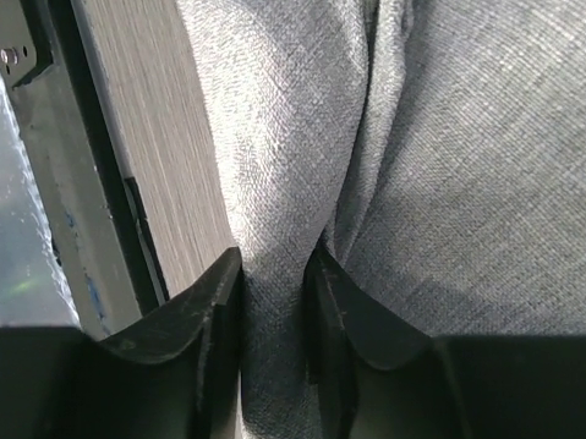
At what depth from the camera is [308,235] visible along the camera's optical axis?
115 mm

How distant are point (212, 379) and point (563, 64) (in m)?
0.087

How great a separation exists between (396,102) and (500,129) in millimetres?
23

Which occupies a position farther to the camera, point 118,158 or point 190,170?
point 118,158

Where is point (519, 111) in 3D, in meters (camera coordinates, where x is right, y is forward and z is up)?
(0.047, 0.099, 0.022)

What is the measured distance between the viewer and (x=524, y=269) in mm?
109

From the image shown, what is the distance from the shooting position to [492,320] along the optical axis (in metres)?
0.119

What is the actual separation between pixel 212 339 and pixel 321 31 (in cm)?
6.7

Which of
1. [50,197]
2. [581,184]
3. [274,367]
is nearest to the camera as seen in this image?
[581,184]

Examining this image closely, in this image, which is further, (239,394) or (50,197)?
(50,197)

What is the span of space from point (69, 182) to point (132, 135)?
9.6 centimetres

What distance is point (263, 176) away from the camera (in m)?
0.109

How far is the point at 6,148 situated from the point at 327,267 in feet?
1.124

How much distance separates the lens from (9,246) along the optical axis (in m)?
0.454

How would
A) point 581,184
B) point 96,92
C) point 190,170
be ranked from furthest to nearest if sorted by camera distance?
point 96,92, point 190,170, point 581,184

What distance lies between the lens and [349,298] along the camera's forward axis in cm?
9.9

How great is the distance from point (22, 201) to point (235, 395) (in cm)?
33.3

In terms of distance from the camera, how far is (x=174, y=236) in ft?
0.730

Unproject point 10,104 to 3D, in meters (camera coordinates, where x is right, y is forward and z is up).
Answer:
(-0.197, 0.326, 0.080)

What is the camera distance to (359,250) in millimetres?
142

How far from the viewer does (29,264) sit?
16.38 inches

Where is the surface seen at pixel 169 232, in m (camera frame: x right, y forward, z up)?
(-0.058, 0.224, -0.006)

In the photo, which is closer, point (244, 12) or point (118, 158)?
point (244, 12)
